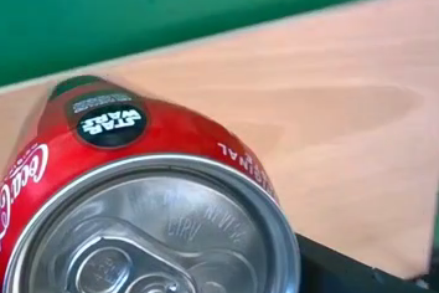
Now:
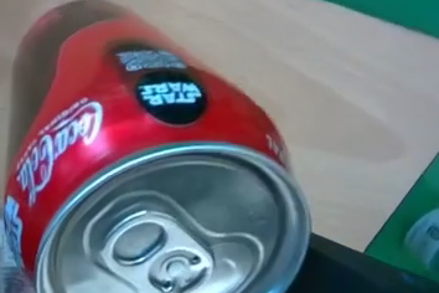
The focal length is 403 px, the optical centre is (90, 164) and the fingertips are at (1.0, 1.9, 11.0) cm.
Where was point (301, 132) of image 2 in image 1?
[303, 134]
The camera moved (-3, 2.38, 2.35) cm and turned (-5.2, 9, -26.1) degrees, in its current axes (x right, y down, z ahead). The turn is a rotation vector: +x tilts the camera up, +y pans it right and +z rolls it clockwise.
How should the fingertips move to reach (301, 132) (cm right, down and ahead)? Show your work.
Match in image 1: (303, 134)
Lens distortion: small
Corrected for the turn = (303, 134) rotated by (5.2, -9, 26.1) degrees = (230, 179)
Parallax in x = 230 - 301 = -71 px
Pixels from centre = 230 - 90 = 140 px
Depth = (focal length * move right - pixels from centre * move ahead) / parallax = (403 * (-3) - 140 * 2.35) / (-71) = (-1209 - 329) / (-71) = -1538 / (-71) = 21.7 cm
Right of the camera = (x - centre x) * depth / focal length = (301 - 90) * 21.7 / 403 = 11.4 cm
Down from the camera = (y - centre y) * depth / focal length = (132 - 164) * 21.7 / 403 = -1.7 cm
Offset = (right, down, depth) - fingertips = (11.4, -1.7, 21.7) - (1.0, 1.9, 11.0) = (10.4, -3.6, 10.7) cm
Between the fingers? no
